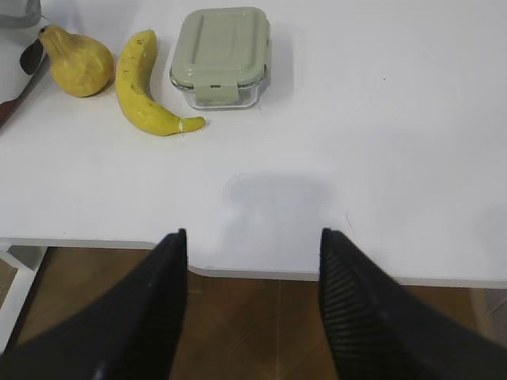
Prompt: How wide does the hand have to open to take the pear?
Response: Around 6.7 centimeters, I'd say.

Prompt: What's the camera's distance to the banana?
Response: Close to 43.0 centimeters.

